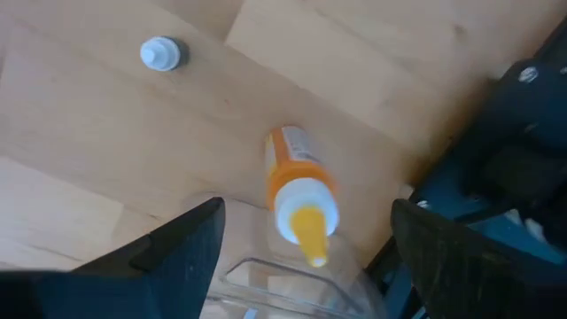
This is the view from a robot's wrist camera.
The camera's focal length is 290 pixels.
> In the gripper's camera frame: up or down to point at the small bottle seen at (164, 51)?
Up.
> Is the small bottle seen at (164, 51) to your left, gripper-wise? (yes/no)
Yes.
> Robot, how far forward along the tool axis is the small bottle seen at (164, 51) from your fingertips? In m, please. A rough figure will do.
Approximately 0.06 m.
